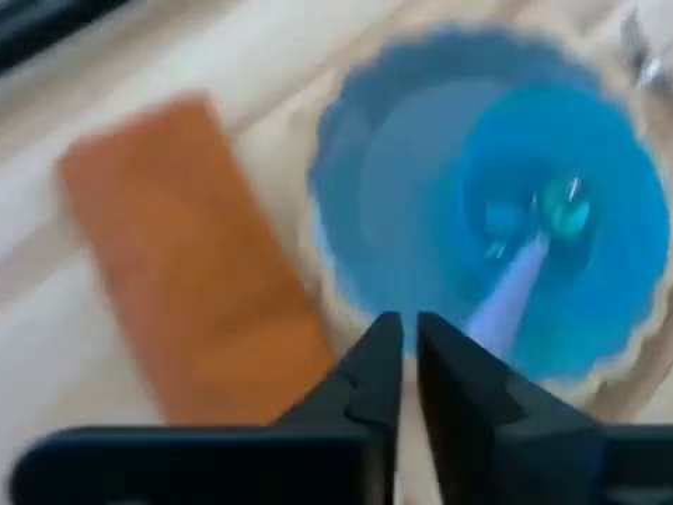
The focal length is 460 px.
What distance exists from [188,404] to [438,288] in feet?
0.432

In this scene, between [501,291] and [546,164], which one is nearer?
[501,291]

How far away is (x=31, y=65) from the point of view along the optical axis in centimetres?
24.8

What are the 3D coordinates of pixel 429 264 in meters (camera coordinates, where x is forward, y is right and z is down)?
(0.240, 0.050, 0.006)

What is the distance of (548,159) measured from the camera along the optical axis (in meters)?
0.261

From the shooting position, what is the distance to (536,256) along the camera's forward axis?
24.4cm

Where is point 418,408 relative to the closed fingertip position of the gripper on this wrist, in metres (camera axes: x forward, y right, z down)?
(0.122, 0.023, 0.060)

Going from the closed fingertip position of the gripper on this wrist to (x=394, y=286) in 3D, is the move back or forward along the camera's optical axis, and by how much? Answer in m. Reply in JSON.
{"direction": "forward", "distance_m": 0.128}

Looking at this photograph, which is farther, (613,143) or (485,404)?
(613,143)

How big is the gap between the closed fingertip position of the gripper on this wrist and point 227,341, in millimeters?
118

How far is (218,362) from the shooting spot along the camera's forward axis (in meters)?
0.200

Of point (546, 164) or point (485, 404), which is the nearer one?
point (485, 404)

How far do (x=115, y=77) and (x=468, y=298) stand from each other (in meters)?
0.222

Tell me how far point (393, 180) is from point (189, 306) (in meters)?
0.124

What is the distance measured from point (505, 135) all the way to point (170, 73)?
19.2 cm

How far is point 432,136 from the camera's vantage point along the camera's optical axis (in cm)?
26.1

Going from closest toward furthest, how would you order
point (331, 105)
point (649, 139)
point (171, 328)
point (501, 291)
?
point (171, 328) → point (501, 291) → point (331, 105) → point (649, 139)

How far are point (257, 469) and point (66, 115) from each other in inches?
10.29

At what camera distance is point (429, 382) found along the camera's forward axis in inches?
3.48

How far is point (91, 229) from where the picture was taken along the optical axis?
217mm

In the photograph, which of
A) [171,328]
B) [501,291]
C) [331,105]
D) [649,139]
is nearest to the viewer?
[171,328]

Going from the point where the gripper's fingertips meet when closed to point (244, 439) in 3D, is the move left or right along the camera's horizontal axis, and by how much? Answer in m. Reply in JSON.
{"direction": "left", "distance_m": 0.026}

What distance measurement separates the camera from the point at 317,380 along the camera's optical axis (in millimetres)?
210

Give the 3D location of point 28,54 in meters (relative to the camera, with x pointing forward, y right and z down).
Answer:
(0.247, -0.158, -0.102)

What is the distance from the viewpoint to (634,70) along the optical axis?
301 millimetres

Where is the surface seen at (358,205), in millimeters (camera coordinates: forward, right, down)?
(245, 12, -25)

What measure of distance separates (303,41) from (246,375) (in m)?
0.194
